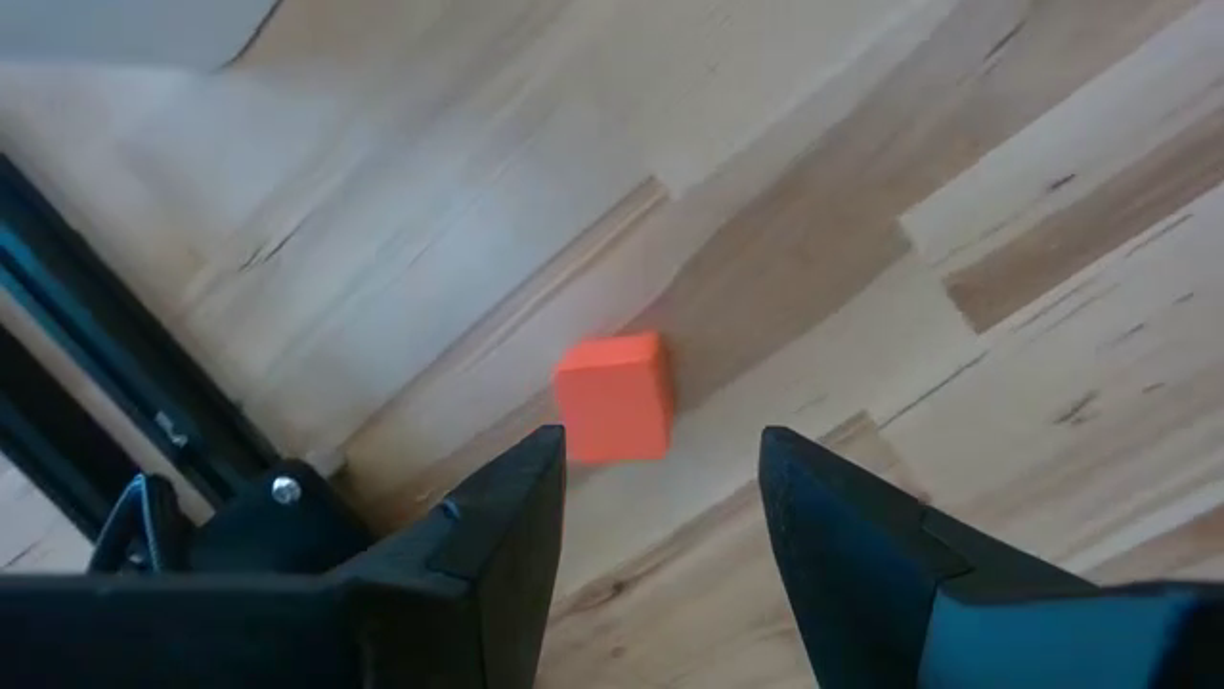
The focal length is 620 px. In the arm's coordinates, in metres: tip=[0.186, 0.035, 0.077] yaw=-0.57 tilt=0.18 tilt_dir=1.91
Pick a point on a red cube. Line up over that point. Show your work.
Red cube: pixel (612, 399)
Spot straight below the gripper: (690, 341)
Error right in the picture ≈ -0.020 m
Error up in the picture ≈ -0.011 m
Picture right, in the arm's axes = (cos(yaw), sin(yaw)) = (cos(-0.57), sin(-0.57)) = (0.842, -0.540)
Picture up, in the arm's axes = (-sin(yaw), cos(yaw)) = (0.540, 0.842)
Move = error right * picture right + error up * picture up = -0.020 * (0.842, -0.540) + (-0.011) * (0.540, 0.842) = (-0.023, 0.002) m
Goal = tip + move = (0.186, 0.035) + (-0.023, 0.002) = (0.163, 0.037) m
Distance to move = sqrt((-0.023)^2 + 0.002^2) = 0.023 m
Lined up already (within 0.02 m)? 0.023 >= 0.02, so no
